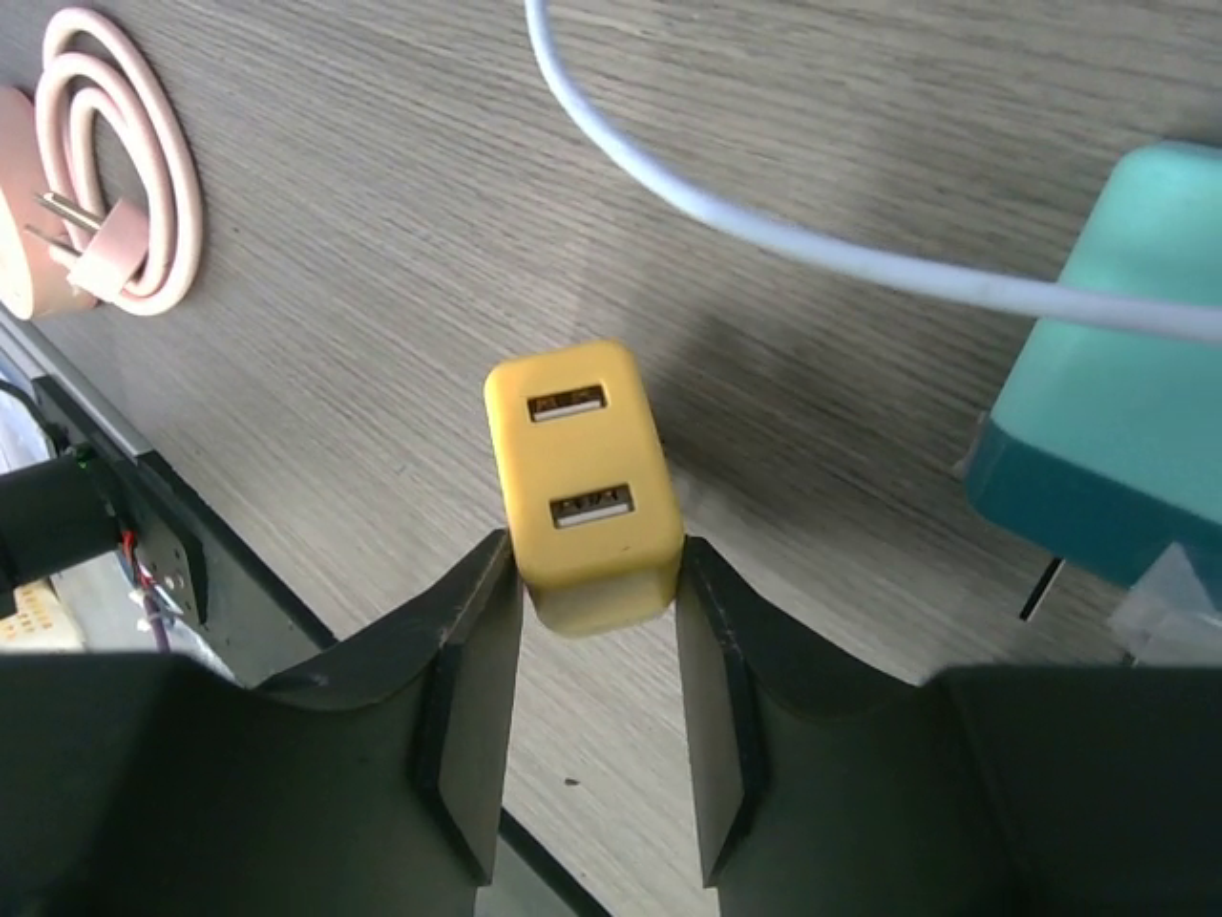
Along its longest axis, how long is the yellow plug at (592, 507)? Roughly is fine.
About 5 cm
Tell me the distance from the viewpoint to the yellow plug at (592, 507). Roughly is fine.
About 12 cm
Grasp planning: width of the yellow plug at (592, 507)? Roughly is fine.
About 3 cm
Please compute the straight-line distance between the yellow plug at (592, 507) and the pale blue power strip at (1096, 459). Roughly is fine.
About 7 cm
